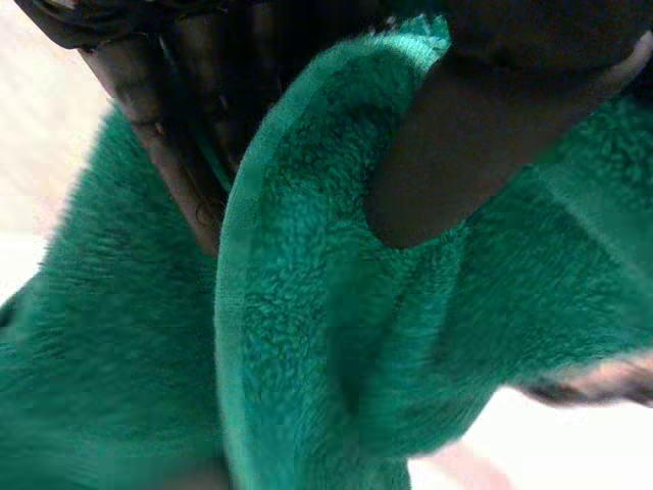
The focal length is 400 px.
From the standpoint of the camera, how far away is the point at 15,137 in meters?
0.494

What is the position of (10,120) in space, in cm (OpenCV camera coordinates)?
(-38.8, -15.6, 48.6)

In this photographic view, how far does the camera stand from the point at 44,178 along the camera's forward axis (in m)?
0.523

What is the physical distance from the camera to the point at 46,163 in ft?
1.703

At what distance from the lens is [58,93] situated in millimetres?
503

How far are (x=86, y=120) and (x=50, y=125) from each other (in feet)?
0.134

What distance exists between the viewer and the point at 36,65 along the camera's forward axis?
0.483m

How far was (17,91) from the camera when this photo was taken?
481 mm

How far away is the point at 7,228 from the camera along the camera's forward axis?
0.512m

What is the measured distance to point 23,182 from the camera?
0.512 metres

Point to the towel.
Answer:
[306,357]

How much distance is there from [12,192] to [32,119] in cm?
9.6

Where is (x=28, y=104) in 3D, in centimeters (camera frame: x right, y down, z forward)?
(-37.0, -17.8, 49.0)
